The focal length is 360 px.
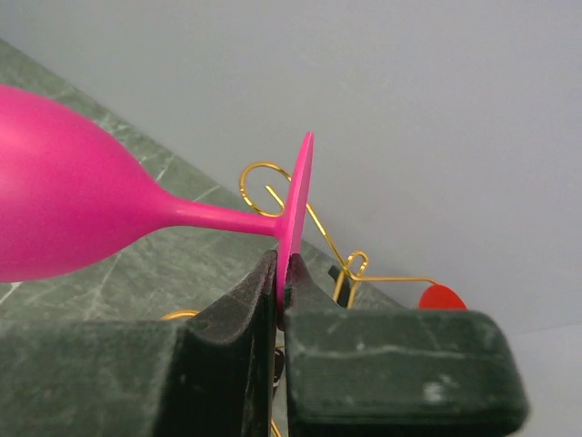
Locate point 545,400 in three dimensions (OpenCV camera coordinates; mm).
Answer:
(331, 246, 473)

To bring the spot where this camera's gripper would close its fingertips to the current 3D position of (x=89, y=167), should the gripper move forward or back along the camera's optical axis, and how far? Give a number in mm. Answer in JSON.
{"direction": "back", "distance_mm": 24}

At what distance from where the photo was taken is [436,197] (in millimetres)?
465

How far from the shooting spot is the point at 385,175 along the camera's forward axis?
47.3 cm

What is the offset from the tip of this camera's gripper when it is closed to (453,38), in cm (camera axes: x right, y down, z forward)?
(14.6, -17.9, 17.5)

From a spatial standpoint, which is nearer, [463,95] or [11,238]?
[11,238]

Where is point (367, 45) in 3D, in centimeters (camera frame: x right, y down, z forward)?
(7.1, -17.2, 36.0)

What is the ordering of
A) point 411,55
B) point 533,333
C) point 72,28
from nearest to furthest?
point 411,55 < point 72,28 < point 533,333

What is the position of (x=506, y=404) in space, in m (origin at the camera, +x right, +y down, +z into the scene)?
(0.017, 0.016, 0.030)

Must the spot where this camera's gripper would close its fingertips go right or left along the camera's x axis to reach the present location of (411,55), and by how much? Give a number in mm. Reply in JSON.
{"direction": "right", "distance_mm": 115}

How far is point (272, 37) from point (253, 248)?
32.6 centimetres

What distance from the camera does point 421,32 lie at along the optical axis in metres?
0.331

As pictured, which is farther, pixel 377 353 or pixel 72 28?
pixel 72 28

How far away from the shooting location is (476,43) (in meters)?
0.320

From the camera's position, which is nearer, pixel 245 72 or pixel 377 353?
pixel 377 353

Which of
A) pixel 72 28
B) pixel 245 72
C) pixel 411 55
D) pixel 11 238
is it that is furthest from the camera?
pixel 72 28

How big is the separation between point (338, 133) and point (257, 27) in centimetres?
15.3

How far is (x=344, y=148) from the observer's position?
0.466m

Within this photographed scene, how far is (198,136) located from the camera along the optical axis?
1.815 feet

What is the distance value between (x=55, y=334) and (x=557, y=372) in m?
0.618

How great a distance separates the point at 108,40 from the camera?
48.2 centimetres

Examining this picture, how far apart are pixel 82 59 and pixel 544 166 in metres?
0.629

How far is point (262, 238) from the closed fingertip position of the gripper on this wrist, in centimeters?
46.7

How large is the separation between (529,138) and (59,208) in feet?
1.336

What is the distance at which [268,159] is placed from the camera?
534mm

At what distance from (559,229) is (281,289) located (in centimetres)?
45.2

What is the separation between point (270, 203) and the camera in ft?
2.004
